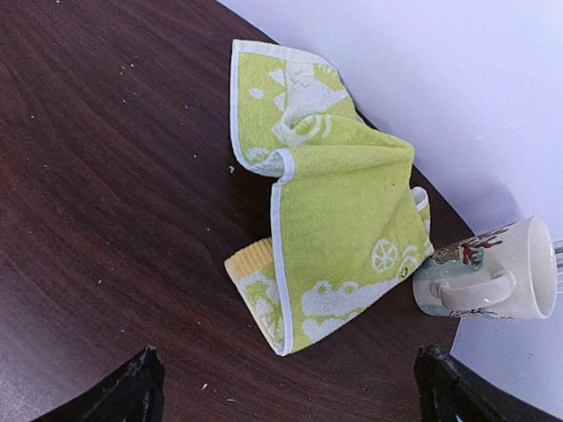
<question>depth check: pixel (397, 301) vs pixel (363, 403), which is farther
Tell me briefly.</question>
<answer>The more distant is pixel (397, 301).</answer>
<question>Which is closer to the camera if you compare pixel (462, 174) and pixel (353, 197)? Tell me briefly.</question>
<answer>Pixel (353, 197) is in front.</answer>
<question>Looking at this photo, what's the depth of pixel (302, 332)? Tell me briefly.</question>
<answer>21.1 cm, roughly.</answer>
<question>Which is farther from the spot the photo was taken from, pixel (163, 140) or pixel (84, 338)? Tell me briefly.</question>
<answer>Pixel (163, 140) is further.</answer>
